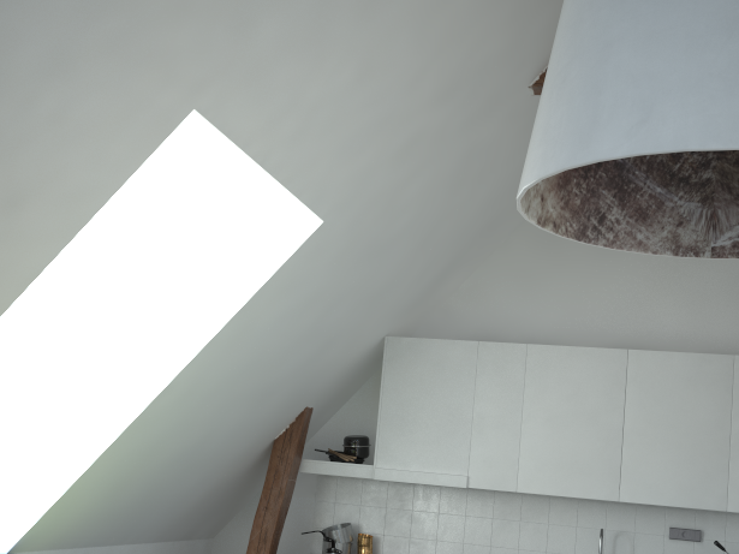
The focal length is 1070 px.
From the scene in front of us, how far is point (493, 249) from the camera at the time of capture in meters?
7.12

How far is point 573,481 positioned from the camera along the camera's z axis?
6.28 m

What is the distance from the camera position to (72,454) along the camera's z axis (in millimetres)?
4932

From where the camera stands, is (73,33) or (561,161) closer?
(561,161)

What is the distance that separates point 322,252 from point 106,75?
2145mm

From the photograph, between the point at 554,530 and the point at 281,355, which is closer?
the point at 281,355

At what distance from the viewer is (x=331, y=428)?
23.6 feet

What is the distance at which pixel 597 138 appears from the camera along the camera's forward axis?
164 centimetres

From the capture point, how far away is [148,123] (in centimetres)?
337

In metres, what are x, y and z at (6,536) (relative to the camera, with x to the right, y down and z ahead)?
(-1.71, 1.22, 4.93)

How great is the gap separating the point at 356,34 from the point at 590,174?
1953 millimetres

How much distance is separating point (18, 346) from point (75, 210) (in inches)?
76.6

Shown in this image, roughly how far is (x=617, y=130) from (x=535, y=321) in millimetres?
5454

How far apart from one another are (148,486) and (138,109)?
2.89 metres

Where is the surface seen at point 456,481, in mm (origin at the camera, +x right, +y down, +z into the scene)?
(527, 1244, 6434)

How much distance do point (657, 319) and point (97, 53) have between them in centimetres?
470

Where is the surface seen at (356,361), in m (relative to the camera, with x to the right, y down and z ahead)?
(-0.08, 0.53, 6.71)

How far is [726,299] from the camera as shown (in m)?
6.73

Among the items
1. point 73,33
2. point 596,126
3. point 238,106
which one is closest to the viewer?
point 596,126

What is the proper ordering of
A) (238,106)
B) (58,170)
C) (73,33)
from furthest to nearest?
1. (238,106)
2. (58,170)
3. (73,33)

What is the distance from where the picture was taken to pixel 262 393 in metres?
5.89

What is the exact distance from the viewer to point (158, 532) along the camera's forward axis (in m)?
6.30

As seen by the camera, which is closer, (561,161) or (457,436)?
(561,161)
